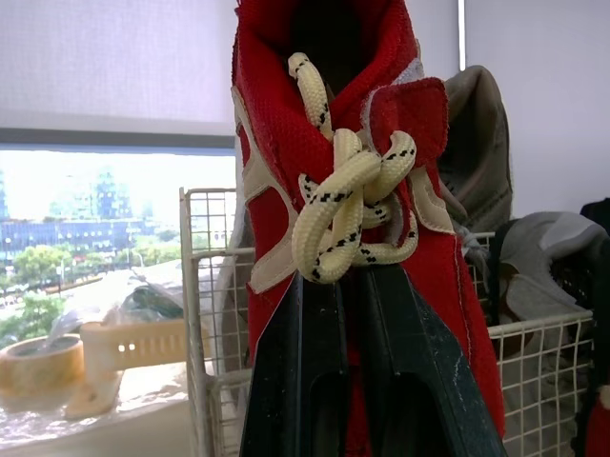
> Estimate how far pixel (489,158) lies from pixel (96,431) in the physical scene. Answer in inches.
about 14.7 in
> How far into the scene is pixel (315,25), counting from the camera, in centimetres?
about 11.1 cm
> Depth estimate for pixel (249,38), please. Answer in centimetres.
about 10.4 cm
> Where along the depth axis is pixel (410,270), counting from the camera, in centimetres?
about 9.1 cm
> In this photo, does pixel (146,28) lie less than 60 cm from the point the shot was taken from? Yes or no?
no
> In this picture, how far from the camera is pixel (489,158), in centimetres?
about 25.2 cm
